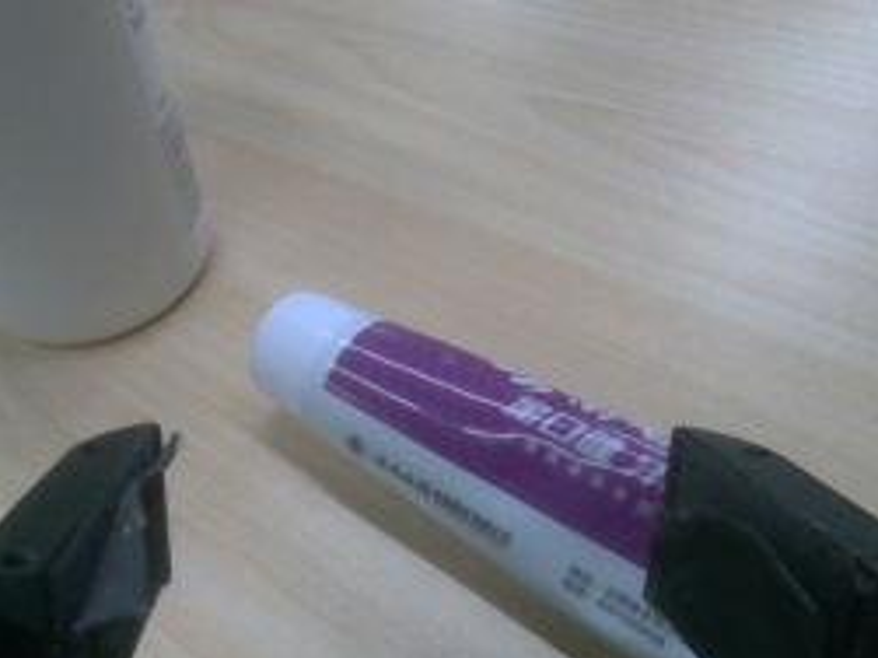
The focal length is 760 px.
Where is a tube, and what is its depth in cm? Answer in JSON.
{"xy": [526, 467], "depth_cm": 13.8}
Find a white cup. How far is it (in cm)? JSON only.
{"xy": [1, 96], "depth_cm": 15.2}
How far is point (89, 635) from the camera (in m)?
0.074
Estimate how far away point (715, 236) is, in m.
0.206
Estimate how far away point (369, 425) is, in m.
0.154
